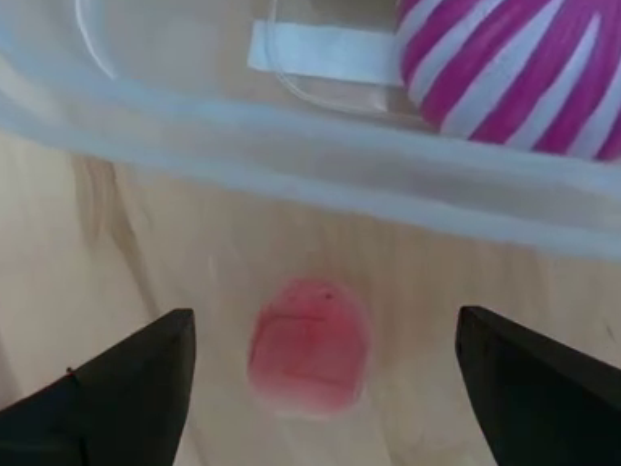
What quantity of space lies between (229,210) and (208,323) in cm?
3.0

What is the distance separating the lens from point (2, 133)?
0.449 ft

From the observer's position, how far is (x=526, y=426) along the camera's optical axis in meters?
0.08

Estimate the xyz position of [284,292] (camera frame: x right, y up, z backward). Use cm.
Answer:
(-0.7, -1.5, -13.2)

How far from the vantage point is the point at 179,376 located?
9.0cm

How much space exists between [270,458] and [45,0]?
0.444 feet

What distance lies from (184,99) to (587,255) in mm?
106

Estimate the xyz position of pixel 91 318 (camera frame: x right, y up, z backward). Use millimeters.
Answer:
(-60, -23, -138)

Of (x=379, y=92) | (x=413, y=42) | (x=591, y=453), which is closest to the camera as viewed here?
(x=591, y=453)

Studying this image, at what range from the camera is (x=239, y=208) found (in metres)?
0.13

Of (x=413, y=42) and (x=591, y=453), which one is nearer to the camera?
(x=591, y=453)

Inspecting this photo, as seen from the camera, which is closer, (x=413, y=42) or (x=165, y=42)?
(x=413, y=42)

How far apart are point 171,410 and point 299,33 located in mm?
92

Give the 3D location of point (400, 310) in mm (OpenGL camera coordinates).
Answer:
(22, -19, -131)

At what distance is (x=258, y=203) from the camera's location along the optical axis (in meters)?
0.13

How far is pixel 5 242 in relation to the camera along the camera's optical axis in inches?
5.45

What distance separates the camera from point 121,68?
133 millimetres

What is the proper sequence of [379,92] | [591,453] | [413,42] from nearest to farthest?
[591,453], [413,42], [379,92]

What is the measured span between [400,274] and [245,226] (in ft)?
0.13

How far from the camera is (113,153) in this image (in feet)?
0.44

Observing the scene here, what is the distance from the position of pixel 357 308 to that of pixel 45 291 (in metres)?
0.09

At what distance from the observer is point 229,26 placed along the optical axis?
5.15 inches

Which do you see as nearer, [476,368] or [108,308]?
[476,368]
